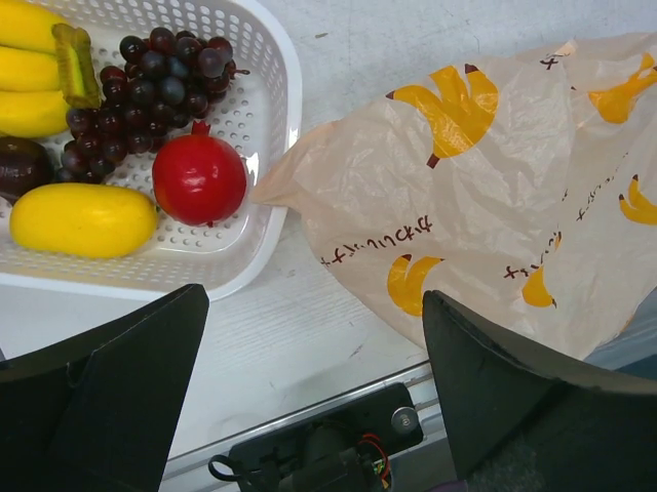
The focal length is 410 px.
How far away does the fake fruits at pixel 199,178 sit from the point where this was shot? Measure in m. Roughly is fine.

About 0.31 m

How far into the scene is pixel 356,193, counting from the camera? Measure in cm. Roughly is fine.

About 24 cm

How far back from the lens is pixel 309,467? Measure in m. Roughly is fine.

About 0.32 m

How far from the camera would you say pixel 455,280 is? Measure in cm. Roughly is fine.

About 26 cm

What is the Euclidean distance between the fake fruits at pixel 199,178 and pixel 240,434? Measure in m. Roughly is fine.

About 0.27 m

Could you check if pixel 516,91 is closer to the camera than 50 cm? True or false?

True

